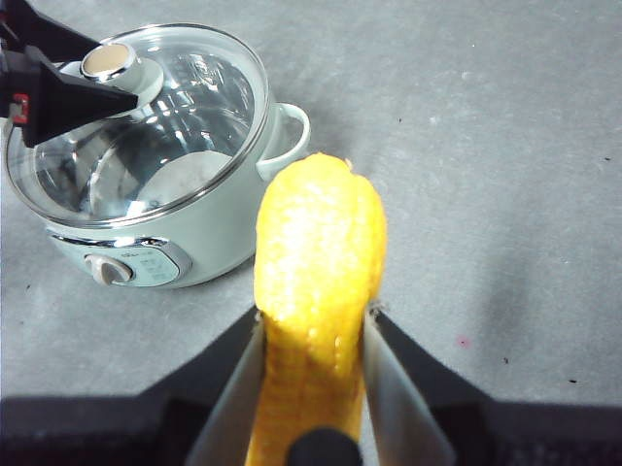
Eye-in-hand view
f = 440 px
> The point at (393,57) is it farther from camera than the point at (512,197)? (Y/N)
Y
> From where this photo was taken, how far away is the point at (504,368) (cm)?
approximately 36.8 cm
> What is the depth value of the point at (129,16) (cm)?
approximately 71.0 cm
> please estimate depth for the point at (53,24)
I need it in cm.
approximately 34.9 cm
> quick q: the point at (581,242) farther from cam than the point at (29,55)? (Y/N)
Y
